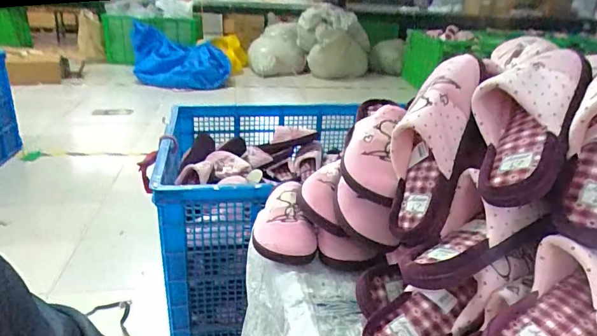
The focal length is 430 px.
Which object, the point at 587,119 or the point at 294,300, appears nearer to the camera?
the point at 587,119

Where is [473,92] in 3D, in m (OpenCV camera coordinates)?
(0.207, -0.089, 0.515)

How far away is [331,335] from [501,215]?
0.245 m

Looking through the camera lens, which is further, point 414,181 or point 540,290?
point 414,181

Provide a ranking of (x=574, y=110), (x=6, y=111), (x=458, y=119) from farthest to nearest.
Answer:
1. (x=6, y=111)
2. (x=458, y=119)
3. (x=574, y=110)

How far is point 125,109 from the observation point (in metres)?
2.673

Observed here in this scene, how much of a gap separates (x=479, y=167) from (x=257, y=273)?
1.235ft

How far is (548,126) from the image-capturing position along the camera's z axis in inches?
17.74

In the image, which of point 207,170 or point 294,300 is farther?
point 207,170

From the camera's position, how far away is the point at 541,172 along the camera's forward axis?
420 mm

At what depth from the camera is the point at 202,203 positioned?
877mm

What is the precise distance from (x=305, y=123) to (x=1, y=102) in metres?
1.392

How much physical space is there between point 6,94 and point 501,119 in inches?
85.23

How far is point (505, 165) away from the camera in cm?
45.9

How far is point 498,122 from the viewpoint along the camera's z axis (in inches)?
19.80

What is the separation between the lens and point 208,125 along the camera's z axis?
1381 mm

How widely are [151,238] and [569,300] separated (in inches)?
56.47

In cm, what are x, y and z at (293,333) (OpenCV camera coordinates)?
(-0.6, 20.5, 53.9)

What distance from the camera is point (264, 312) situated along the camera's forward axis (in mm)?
662

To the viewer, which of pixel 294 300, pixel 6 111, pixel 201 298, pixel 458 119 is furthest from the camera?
pixel 6 111

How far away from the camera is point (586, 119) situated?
42.5 cm

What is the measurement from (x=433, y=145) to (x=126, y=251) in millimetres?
1415

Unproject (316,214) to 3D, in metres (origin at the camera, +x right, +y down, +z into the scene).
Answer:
(0.027, 0.069, 0.642)
